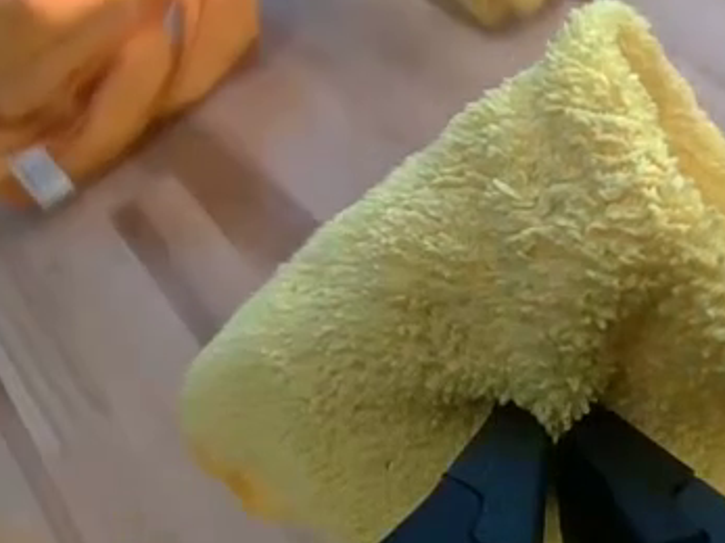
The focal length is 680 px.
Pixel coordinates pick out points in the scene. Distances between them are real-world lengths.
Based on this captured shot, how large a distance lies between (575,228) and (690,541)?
55 millimetres

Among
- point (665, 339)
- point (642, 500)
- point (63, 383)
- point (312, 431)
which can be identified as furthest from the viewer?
point (63, 383)

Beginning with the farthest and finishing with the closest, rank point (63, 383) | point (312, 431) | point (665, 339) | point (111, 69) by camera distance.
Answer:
point (111, 69)
point (63, 383)
point (312, 431)
point (665, 339)

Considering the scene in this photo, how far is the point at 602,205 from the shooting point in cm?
9.9

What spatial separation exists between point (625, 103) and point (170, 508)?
0.942ft

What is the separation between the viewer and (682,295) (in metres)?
0.095

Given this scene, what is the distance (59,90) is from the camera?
412 millimetres

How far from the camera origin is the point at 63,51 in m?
0.394

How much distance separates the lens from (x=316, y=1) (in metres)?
0.492

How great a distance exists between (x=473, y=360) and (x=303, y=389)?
1.39 inches

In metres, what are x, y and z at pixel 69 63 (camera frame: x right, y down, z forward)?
(-0.151, -0.110, 0.402)

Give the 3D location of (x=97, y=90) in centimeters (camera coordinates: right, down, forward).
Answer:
(-14.5, -10.1, 42.1)

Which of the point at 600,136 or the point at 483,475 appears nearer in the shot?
the point at 483,475

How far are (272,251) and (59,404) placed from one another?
129 millimetres

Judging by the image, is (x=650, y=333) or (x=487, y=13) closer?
(x=650, y=333)

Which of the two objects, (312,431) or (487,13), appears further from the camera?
(487,13)

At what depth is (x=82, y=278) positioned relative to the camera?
41.0cm

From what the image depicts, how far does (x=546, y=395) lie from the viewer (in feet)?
0.323

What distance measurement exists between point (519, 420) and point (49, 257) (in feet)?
1.276

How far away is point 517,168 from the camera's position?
0.110 meters

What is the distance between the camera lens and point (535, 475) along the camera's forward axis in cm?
7.2

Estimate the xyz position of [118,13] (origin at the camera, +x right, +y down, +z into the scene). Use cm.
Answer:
(-12.4, -13.4, 39.2)

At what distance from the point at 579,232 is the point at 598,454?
0.037 meters
